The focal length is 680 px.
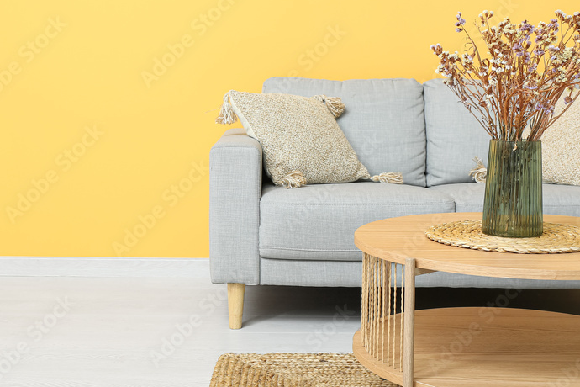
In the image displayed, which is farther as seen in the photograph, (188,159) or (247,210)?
(188,159)

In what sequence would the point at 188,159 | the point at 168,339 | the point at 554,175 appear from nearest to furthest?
the point at 168,339, the point at 554,175, the point at 188,159

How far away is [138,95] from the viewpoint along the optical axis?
3.20 meters

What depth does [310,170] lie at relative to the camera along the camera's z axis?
8.80ft

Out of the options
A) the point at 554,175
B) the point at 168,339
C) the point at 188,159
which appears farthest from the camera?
the point at 188,159

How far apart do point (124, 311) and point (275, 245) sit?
2.31 feet

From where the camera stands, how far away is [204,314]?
264 cm

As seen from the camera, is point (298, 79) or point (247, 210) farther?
point (298, 79)

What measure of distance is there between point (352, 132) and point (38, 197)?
1521 millimetres

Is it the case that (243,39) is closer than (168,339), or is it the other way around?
(168,339)

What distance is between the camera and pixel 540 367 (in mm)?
1597

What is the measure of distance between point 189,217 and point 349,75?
102 centimetres

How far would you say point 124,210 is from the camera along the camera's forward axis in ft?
10.6

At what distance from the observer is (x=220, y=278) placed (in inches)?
96.5

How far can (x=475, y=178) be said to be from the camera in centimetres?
291

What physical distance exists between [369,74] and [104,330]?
1.74 m

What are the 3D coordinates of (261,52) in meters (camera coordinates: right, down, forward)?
(-0.14, -0.66, 3.24)

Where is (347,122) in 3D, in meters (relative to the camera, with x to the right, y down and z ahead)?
(0.25, -0.31, 3.00)

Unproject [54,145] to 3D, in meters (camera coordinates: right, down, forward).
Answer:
(-1.12, -0.23, 3.19)

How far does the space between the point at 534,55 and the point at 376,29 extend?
167cm

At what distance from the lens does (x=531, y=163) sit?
1.71 metres

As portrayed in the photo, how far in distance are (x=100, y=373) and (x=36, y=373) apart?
19cm

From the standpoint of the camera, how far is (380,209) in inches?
95.3
